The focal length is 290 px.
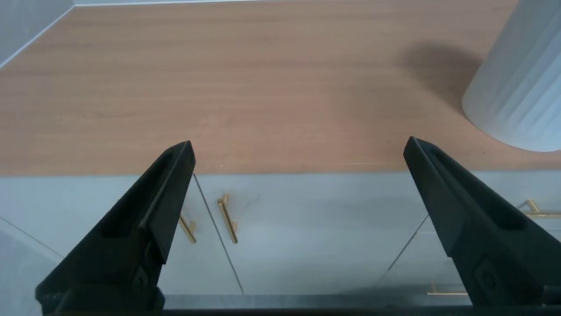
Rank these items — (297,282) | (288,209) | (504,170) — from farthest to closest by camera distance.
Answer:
(297,282) > (288,209) > (504,170)

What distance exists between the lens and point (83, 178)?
0.402 meters

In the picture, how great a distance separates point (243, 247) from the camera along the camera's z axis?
2.182ft

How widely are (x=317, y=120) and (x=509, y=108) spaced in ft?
0.860

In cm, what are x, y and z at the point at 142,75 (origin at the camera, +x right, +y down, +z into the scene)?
(-26.6, -16.4, 54.3)

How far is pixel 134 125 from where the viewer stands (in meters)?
0.450

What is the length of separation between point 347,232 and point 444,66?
0.384m

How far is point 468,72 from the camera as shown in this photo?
54.5 cm

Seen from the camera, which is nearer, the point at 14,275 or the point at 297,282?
the point at 14,275

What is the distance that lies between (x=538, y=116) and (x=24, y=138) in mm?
741

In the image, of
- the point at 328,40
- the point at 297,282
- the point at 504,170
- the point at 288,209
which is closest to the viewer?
the point at 504,170

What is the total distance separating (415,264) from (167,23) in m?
0.895

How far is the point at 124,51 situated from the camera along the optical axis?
1.998ft

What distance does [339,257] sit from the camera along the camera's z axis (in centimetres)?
72.6

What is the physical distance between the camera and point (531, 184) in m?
0.457

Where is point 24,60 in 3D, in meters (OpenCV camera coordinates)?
(-0.544, -0.215, 0.597)

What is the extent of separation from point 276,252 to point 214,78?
423 mm

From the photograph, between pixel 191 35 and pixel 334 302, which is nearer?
pixel 191 35

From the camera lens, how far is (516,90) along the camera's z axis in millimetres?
371

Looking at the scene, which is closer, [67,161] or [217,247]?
[67,161]

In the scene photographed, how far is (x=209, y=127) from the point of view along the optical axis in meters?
0.443

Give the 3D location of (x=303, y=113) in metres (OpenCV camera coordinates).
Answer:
(0.036, -0.078, 0.464)

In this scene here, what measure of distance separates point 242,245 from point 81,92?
0.443 meters
